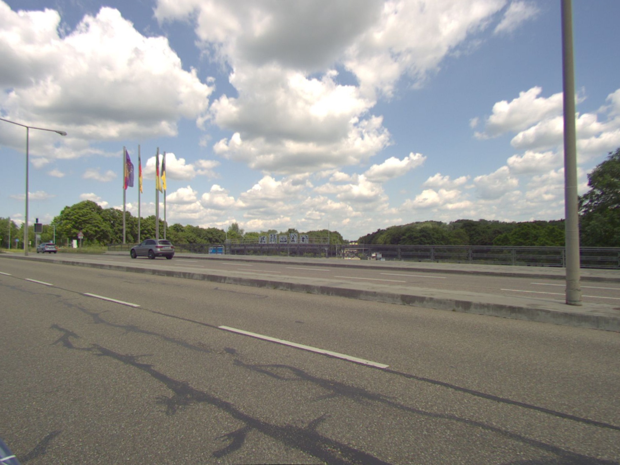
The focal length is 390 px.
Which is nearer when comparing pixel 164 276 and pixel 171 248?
pixel 164 276

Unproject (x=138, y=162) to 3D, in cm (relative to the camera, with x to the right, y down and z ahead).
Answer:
(-3282, -1297, 7173)

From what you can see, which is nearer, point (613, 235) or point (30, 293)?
point (30, 293)

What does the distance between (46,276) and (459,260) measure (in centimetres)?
2141

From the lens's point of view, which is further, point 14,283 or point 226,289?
point 14,283

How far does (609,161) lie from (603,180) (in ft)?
4.37

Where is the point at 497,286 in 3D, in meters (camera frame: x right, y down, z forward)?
(5.82, 1.64, 12.53)

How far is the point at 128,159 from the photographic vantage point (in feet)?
236

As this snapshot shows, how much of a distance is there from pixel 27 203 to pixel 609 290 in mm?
35719

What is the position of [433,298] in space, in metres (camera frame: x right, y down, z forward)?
(2.38, 1.24, 7.69)

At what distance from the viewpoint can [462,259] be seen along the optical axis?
932 inches

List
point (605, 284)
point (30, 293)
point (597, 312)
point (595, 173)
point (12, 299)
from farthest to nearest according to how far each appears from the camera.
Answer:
1. point (595, 173)
2. point (605, 284)
3. point (30, 293)
4. point (12, 299)
5. point (597, 312)

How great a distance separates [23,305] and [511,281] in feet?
51.9

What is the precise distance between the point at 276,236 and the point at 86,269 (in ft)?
153

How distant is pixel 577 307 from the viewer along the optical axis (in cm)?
651

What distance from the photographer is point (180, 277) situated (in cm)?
1329

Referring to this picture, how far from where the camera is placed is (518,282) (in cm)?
1457

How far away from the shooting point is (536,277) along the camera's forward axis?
56.7 feet

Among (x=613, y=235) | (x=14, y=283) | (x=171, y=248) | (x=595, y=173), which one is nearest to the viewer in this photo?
(x=14, y=283)

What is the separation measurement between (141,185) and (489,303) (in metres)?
74.5

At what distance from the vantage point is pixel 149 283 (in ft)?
39.7

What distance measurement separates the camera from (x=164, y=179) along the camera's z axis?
253ft

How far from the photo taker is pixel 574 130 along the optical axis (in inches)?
269
